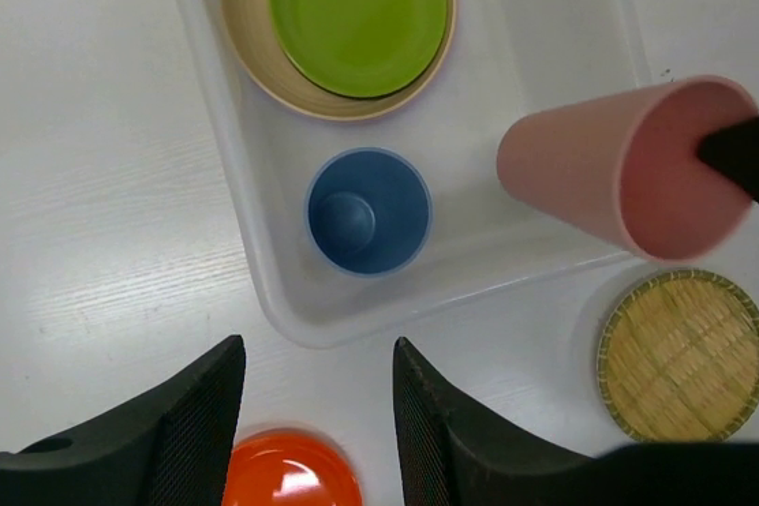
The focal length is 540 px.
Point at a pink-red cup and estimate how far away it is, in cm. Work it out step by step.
Location: (608, 165)
Edge pixels: (618, 94), (653, 259)
Apparent size = √((653 - 618)² + (259 - 94)²) = 169 px
True size ≈ 8.3 cm
Distance from the camera = focal length · true size / apparent size = 540 · 8.3 / 169 = 26.5 cm
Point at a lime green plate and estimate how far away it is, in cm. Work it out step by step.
Location: (359, 15)
Edge pixels: (275, 24), (445, 24)
Apparent size = 445 - 275 = 170 px
True size ≈ 14.5 cm
Distance from the camera = focal length · true size / apparent size = 540 · 14.5 / 170 = 46.1 cm
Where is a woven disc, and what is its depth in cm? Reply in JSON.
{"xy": [684, 352], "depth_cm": 52.4}
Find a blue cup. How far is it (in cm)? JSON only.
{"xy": [369, 199], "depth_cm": 47.7}
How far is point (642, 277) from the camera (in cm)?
52.1
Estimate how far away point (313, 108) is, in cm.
44.8
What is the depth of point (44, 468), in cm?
5.6
